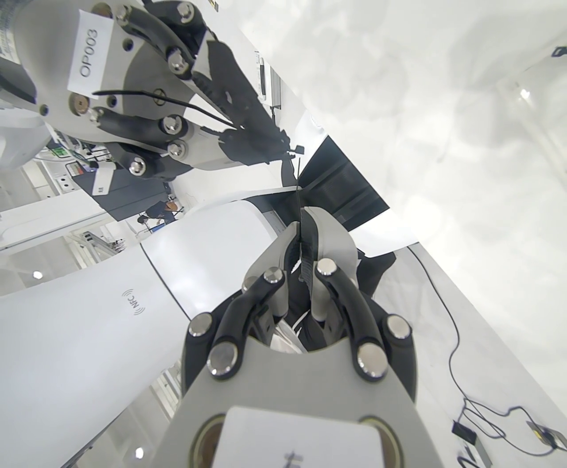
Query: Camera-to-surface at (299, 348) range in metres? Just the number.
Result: 0.962
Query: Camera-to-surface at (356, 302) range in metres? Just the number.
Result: 0.073
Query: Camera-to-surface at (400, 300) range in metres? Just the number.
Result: 1.211
